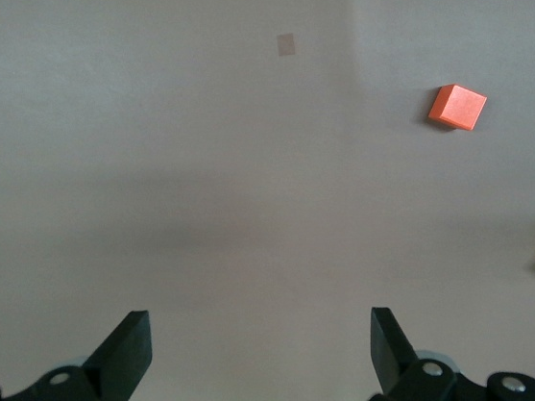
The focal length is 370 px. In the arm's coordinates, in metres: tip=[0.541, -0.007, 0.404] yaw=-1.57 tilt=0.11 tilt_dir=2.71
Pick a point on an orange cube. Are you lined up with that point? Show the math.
Orange cube: at (457, 107)
Going straight down, the gripper lands at: (291, 165)
Offset right in the picture ≈ 0.226 m
Offset up in the picture ≈ 0.083 m
Picture right, in the arm's axes = (cos(yaw), sin(yaw)) = (cos(-1.57), sin(-1.57)) = (0.001, -1.000)
Picture up, in the arm's axes = (-sin(yaw), cos(yaw)) = (1.000, 0.001)
Move = offset right * picture right + offset up * picture up = 0.226 * (0.001, -1.000) + 0.083 * (1.000, 0.001) = (0.083, -0.226) m
New position = tip + move = (0.541, -0.007) + (0.083, -0.226) = (0.624, -0.233) m
Distance to move = sqrt(0.083^2 + (-0.226)^2) = 0.241 m
Lined up (within 0.02 m)? 0.241 >= 0.02, so no
